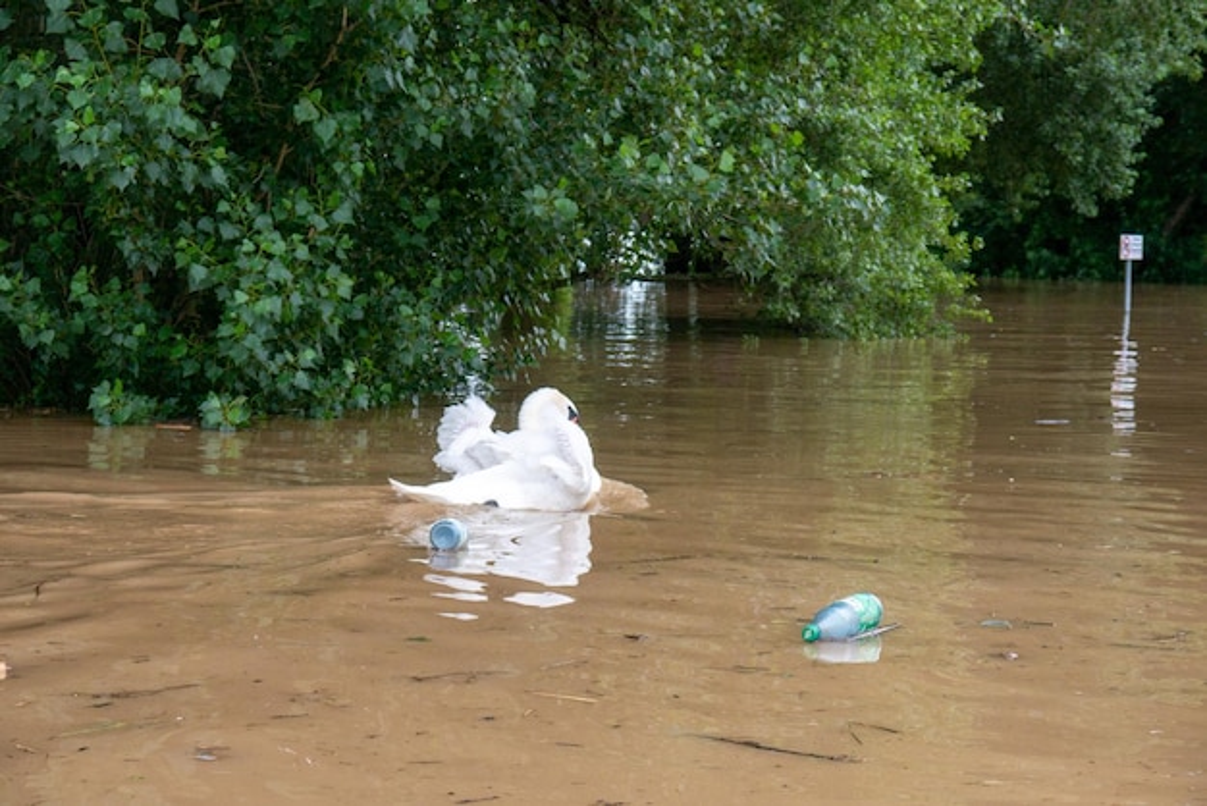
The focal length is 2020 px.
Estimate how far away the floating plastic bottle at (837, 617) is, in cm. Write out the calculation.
Edge pixels: (802, 629), (883, 609)
Actual span ~ 26.7 cm
Apparent span = sqrt((883 - 802)**2 + (629 - 609)**2) = 83 px
Distance = focal length * actual span / apparent span = 2020 * 26.7 / 83 = 649.8 cm
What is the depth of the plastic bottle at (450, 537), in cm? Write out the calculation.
Edge pixels: (428, 534), (468, 534)
Actual span ~ 15.5 cm
Apparent span = 468 - 428 = 40 px
Distance = focal length * actual span / apparent span = 2020 * 15.5 / 40 = 782.8 cm
